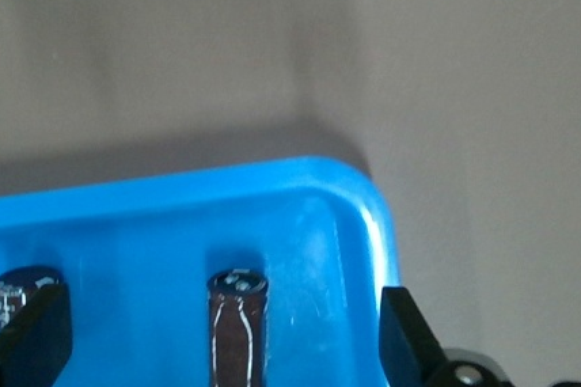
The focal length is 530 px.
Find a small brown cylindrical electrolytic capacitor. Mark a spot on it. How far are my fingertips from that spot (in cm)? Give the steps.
Where the fingertips would meet: pixel (225, 314), depth ≈ 16.4 cm
Small brown cylindrical electrolytic capacitor: pixel (236, 292), depth ≈ 24.4 cm
Ahead = object depth − fingertip depth = 24.4 − 16.4 = 8.0 cm
Right of the fingertips ≈ 0.0 cm
Down from the fingertips ≈ 2.0 cm
Total distance = √(ahead² + right² + down²) = √(8.0² + 0.0² + 2.0²) = 8.2 cm
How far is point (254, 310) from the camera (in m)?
0.244
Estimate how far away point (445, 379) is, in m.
0.103
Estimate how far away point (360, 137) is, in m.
0.259
